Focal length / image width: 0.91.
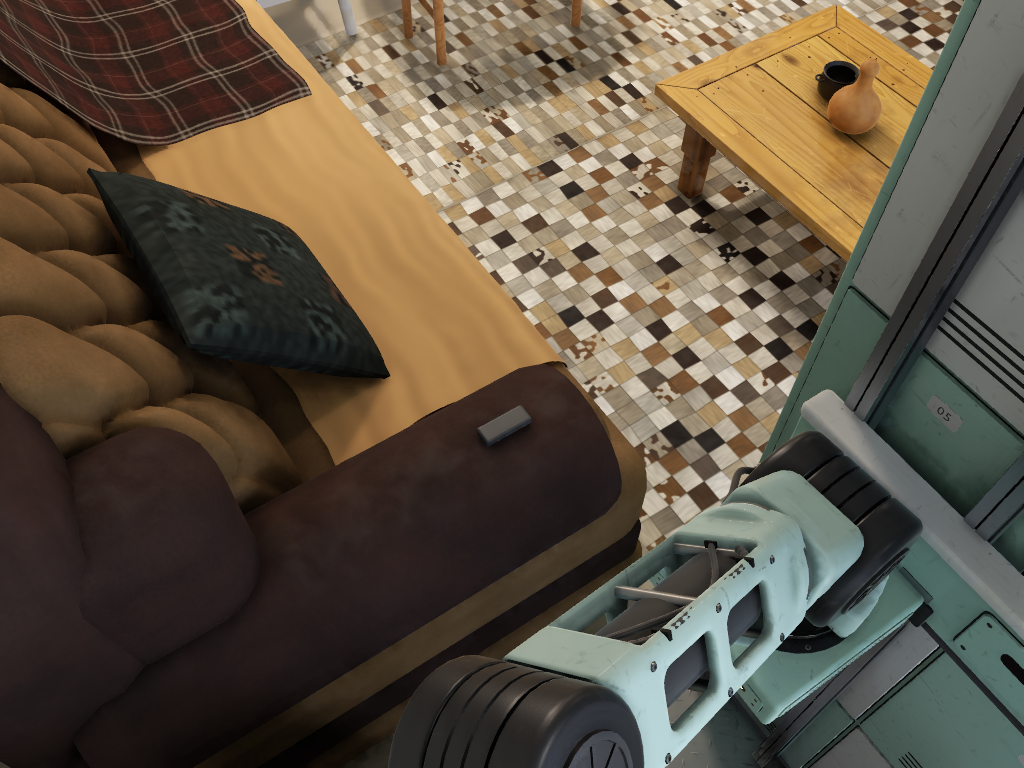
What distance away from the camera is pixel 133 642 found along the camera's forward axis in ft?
3.48

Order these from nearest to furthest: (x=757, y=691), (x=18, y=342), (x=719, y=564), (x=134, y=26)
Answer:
(x=719, y=564) < (x=757, y=691) < (x=18, y=342) < (x=134, y=26)

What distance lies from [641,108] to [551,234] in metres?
0.56

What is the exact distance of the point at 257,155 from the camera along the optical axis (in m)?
1.86

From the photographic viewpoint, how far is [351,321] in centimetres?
151.8

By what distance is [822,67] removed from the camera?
88.27 inches

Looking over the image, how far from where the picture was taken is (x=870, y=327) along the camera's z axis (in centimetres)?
82.3

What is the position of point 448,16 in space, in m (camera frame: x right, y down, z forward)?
(-0.196, -1.132, 2.880)

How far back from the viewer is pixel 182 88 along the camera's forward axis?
1.98 m

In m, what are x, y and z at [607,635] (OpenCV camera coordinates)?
(0.054, 0.142, 0.530)

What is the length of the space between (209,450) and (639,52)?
2.06 m

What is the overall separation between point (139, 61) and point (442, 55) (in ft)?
3.06

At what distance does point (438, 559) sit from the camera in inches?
48.83

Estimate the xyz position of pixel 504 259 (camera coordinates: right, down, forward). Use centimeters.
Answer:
(-1.9, -30.7, 230.8)

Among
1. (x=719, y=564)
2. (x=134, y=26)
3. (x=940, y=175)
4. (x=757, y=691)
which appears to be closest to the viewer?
(x=719, y=564)

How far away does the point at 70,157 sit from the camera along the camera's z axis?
5.105 ft

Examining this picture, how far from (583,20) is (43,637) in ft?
8.09

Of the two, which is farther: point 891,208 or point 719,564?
point 891,208

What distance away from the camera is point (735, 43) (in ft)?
9.22

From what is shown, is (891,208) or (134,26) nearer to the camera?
(891,208)

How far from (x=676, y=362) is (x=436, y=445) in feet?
3.21

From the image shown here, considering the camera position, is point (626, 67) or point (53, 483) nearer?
point (53, 483)

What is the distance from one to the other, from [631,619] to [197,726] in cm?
79.0
